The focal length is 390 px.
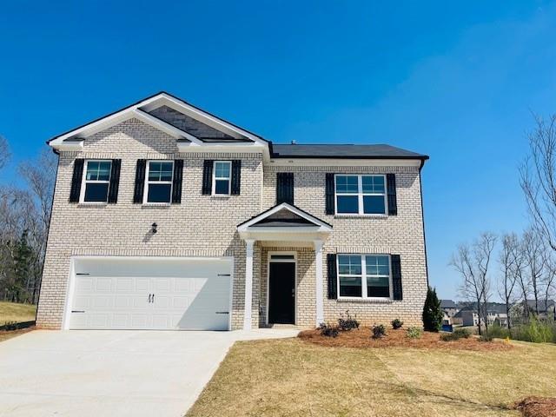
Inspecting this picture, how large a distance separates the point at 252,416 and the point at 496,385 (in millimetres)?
4422

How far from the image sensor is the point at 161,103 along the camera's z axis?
15336 mm

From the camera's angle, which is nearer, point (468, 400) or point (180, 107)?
point (468, 400)

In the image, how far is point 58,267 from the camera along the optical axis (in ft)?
44.1

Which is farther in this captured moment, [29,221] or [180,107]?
[29,221]

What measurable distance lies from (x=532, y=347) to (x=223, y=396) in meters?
9.42

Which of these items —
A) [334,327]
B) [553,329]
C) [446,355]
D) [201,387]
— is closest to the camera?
[201,387]

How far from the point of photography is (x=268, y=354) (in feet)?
28.9

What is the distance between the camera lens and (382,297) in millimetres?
14336

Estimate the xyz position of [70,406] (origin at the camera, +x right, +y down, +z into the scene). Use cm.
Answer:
(-294, 280, 550)

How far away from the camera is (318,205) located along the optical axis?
15.2 metres

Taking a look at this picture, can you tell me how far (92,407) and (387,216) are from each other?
39.4 feet

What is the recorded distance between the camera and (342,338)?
35.2ft

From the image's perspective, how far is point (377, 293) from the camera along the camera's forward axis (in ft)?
47.3

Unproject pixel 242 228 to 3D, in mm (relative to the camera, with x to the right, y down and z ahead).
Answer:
(-1171, 651, 12922)

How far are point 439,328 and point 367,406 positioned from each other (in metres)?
9.33

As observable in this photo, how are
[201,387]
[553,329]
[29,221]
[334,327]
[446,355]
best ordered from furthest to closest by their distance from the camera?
[29,221]
[553,329]
[334,327]
[446,355]
[201,387]

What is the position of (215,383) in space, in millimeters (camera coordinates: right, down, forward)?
(-1055, 2972, 6590)

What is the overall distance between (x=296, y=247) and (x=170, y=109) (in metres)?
7.32

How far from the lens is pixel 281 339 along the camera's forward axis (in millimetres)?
10859

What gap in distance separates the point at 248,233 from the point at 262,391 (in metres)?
7.20

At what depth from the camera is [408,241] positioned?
1478 cm

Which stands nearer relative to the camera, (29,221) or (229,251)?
(229,251)
